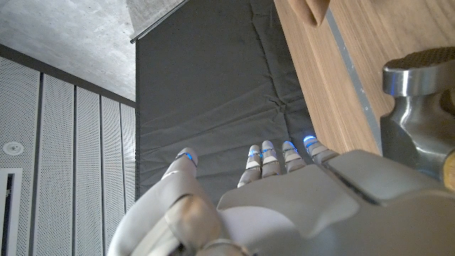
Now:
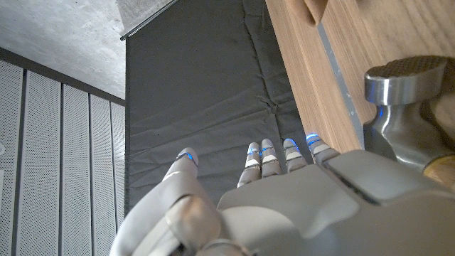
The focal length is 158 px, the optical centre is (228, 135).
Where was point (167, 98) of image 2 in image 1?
[176, 98]
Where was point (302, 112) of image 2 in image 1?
[312, 110]
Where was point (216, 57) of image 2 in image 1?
[224, 58]
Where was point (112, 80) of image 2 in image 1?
[122, 82]
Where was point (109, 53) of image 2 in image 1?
[119, 56]
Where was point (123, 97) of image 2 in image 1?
[132, 99]
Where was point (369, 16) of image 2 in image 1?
[385, 10]
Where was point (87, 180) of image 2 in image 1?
[98, 178]
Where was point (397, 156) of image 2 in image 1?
[417, 147]
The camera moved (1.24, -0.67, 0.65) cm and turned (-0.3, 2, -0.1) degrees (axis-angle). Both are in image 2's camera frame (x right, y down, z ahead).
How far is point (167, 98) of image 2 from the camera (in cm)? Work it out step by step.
Match in image 1: (176, 98)
Lens distortion: small
Without the rotation = (176, 98) rotated by (0.3, -2, 0.1) degrees = (170, 97)
Disparity in x = 170 - 167 = 3 px, too small to triangulate
Depth ≈ 82.4 cm
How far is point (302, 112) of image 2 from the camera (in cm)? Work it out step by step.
Match in image 1: (312, 110)
Lens distortion: small
Without the rotation = (312, 110) rotated by (0.3, -2, 0.1) degrees = (305, 110)
Disparity in x = 305 - 302 = 3 px, too small to triangulate
Depth ≈ 45.3 cm
